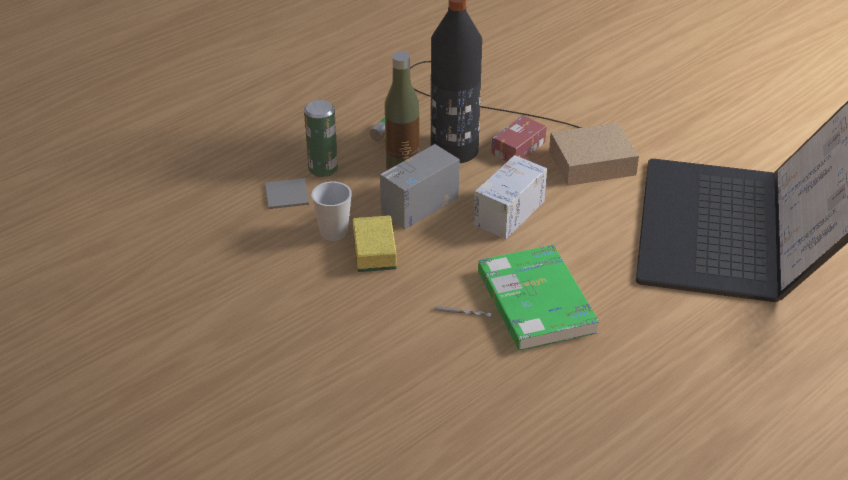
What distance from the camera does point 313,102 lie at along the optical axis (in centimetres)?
213.6

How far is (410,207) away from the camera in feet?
6.77

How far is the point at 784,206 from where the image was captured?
2078mm

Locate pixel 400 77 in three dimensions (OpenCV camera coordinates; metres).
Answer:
(-0.040, -0.273, 2.078)

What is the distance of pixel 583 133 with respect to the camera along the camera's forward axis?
7.283ft

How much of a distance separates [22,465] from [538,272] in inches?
32.37

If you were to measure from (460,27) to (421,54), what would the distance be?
17.58 inches

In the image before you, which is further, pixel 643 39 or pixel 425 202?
pixel 643 39

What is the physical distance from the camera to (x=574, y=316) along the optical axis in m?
1.89

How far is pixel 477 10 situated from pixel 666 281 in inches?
36.06

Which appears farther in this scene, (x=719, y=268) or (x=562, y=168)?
(x=562, y=168)

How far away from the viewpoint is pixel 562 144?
2194mm

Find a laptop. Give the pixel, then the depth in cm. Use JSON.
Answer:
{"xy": [746, 220], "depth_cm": 208.1}

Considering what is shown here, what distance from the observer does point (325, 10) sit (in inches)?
103.99

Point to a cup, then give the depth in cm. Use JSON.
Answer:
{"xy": [332, 209], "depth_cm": 200.6}

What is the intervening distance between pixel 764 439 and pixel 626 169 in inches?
24.27

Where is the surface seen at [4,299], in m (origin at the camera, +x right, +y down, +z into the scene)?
(-0.663, 0.094, 1.953)

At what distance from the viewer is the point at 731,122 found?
2323mm

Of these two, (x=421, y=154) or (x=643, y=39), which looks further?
(x=643, y=39)
